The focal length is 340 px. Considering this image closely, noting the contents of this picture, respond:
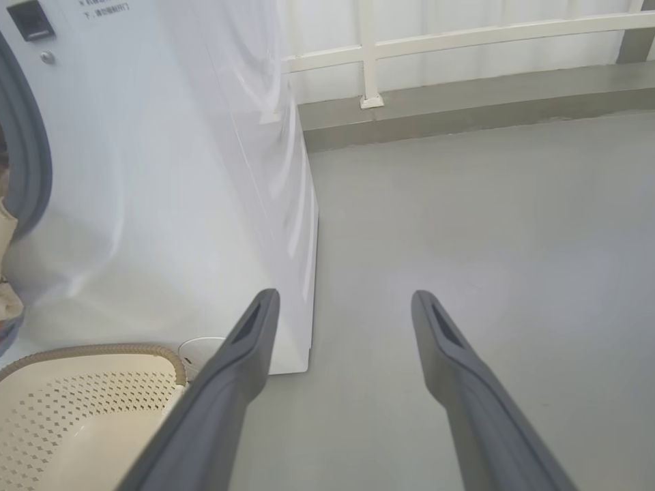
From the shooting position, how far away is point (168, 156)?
0.770ft

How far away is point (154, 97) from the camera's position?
0.208m

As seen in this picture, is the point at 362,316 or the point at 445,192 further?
the point at 445,192

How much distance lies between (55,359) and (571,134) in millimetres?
1074

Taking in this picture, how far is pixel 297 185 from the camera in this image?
0.504 meters

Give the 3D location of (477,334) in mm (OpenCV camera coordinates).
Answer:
(212, 125, 463)

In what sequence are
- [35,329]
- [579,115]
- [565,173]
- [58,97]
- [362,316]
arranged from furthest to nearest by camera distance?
[579,115], [565,173], [362,316], [35,329], [58,97]

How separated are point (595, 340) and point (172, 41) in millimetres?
560

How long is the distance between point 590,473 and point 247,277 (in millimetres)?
404

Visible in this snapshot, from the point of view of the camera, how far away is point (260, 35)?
36.1 cm

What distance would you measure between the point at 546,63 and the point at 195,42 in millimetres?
1060

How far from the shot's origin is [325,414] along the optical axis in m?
0.422

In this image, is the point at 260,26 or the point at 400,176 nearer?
the point at 260,26

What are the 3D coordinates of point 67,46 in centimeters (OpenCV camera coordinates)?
(-16.4, -12.6, 20.3)

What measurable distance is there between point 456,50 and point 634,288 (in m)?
0.731

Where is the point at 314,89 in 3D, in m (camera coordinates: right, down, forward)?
(-0.035, -0.450, 0.955)

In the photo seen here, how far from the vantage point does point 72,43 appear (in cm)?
20.2

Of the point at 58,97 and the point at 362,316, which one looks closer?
the point at 58,97

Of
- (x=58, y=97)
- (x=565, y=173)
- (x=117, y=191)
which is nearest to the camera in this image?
(x=58, y=97)

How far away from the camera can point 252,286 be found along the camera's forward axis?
32.4 cm

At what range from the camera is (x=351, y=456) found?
15.03 inches

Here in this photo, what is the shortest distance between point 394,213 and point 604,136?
54.9 cm

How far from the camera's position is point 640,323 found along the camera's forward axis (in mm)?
428
